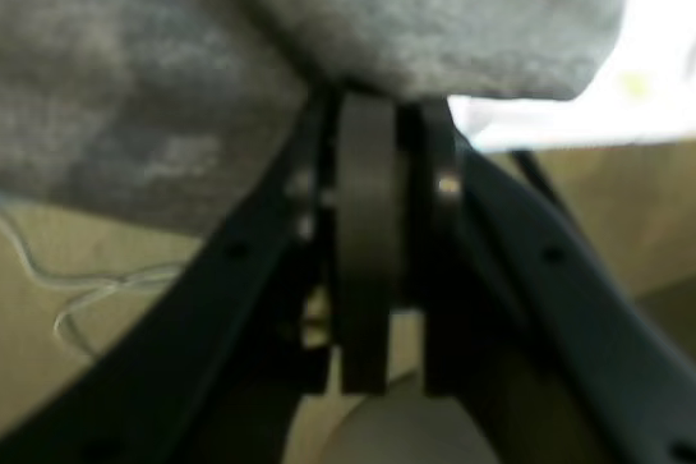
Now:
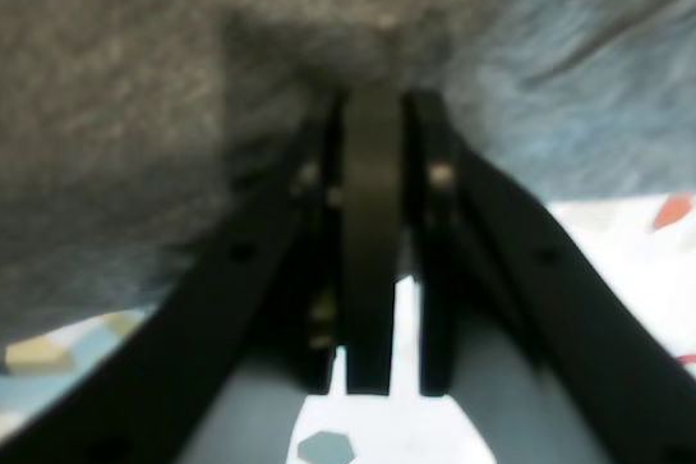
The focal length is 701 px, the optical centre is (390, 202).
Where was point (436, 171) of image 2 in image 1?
on the gripper
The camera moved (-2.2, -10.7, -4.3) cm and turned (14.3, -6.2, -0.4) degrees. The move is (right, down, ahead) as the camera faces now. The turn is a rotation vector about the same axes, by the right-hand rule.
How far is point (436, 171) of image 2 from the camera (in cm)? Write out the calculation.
Same point in image 1: it moves with the camera, so can't triangulate
Depth ≈ 9.4 cm
